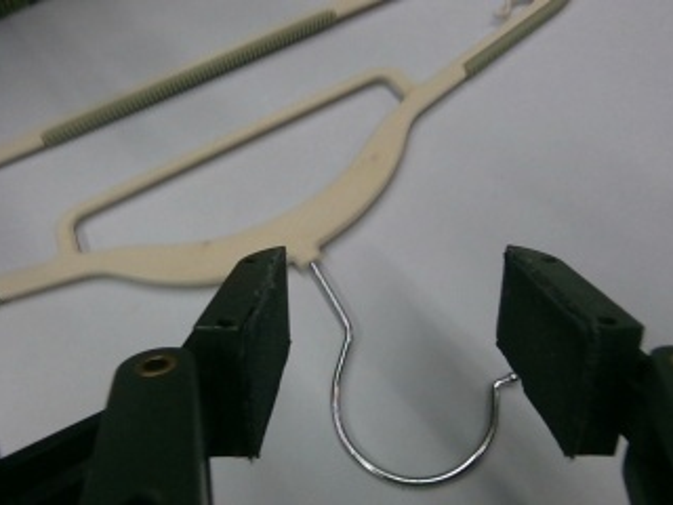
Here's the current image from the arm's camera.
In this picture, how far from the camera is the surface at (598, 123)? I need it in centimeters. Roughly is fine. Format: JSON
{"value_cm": 18}
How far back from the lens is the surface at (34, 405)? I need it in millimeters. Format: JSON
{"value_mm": 145}
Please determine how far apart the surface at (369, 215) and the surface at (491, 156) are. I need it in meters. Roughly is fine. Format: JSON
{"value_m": 0.05}
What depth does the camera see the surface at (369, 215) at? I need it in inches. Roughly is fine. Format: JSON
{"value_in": 7}
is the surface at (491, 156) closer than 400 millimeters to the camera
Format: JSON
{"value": true}
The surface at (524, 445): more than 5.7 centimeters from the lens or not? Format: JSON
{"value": true}
